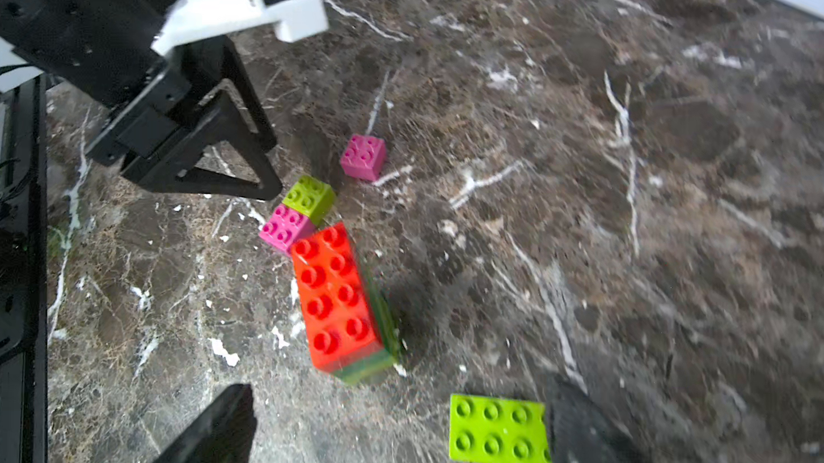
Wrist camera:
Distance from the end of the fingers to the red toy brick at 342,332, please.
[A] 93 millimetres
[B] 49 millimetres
[A] 93 millimetres

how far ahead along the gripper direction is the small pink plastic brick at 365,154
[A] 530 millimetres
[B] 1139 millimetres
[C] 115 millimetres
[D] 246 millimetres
[D] 246 millimetres

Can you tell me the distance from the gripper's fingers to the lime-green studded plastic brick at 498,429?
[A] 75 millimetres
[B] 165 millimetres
[B] 165 millimetres

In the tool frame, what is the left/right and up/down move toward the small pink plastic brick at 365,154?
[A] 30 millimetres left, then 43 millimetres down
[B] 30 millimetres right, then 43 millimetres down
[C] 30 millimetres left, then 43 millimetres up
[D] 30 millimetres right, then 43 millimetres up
[A] 30 millimetres left, then 43 millimetres down

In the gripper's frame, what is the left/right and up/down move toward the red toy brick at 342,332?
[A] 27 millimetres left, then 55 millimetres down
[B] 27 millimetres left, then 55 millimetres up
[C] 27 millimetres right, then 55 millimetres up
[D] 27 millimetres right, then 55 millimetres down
[A] 27 millimetres left, then 55 millimetres down

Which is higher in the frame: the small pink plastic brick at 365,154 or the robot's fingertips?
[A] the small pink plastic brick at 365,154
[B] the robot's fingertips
[A] the small pink plastic brick at 365,154

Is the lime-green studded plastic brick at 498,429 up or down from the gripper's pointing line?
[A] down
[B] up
[A] down

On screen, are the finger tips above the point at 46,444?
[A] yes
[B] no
[A] yes

